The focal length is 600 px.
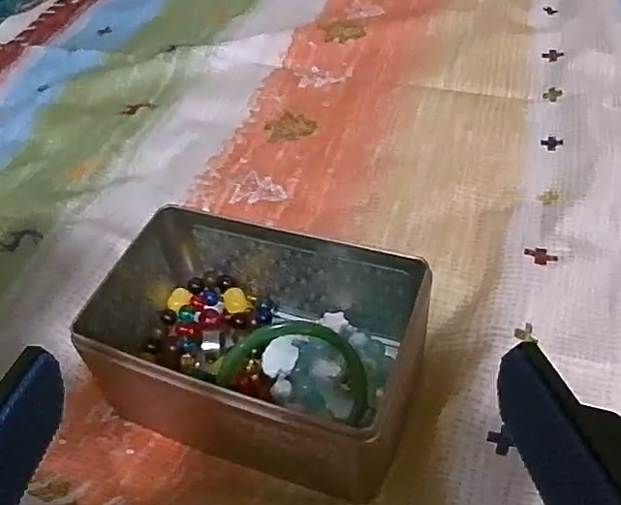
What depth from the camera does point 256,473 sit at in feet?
0.874

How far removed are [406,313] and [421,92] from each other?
234mm

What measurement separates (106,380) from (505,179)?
277 mm

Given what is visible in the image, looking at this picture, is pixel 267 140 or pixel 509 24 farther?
pixel 509 24

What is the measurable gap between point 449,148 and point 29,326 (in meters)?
0.303

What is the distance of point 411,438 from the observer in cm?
26.8

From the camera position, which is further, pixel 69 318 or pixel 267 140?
pixel 267 140

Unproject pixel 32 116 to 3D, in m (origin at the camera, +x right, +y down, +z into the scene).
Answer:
(-0.253, -0.120, 0.491)

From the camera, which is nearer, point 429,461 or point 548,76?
point 429,461

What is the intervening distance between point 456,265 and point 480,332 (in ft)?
0.169

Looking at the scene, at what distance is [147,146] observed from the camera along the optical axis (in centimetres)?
43.9

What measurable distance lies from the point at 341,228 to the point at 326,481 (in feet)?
0.559

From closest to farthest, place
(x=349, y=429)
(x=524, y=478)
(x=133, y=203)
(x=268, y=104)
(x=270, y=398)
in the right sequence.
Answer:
(x=349, y=429)
(x=524, y=478)
(x=270, y=398)
(x=133, y=203)
(x=268, y=104)

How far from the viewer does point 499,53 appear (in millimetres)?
479

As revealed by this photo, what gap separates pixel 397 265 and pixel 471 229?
109 mm

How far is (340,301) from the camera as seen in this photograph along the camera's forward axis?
0.303 metres

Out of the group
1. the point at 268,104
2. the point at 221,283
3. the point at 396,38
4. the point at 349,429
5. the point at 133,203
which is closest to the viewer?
the point at 349,429

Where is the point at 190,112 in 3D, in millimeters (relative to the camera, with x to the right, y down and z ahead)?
(-97, -112, 467)

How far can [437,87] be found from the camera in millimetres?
456

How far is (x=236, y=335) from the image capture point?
31.3cm

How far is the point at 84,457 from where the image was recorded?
10.56 inches

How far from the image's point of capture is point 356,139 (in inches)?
16.75

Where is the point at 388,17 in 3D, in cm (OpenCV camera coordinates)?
(7.7, -22.3, 53.6)
